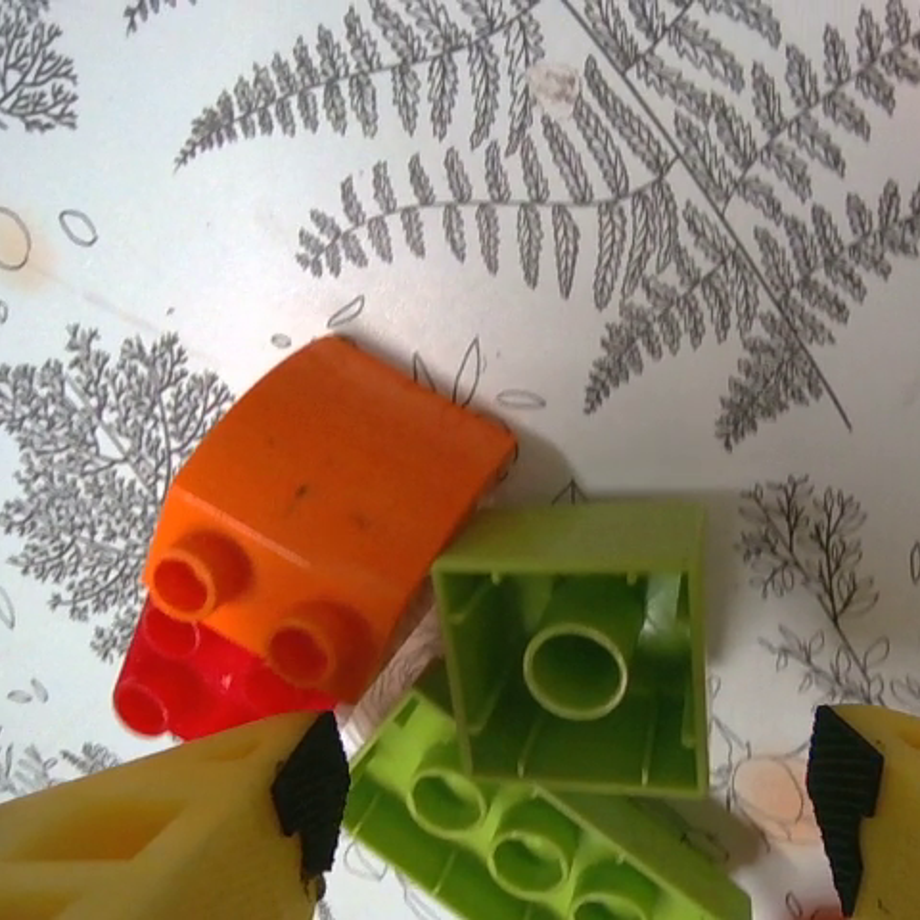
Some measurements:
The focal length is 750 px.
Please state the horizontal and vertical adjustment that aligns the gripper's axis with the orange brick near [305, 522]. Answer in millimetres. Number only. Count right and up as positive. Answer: [-32, 28]
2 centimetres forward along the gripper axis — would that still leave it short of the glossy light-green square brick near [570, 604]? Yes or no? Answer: no
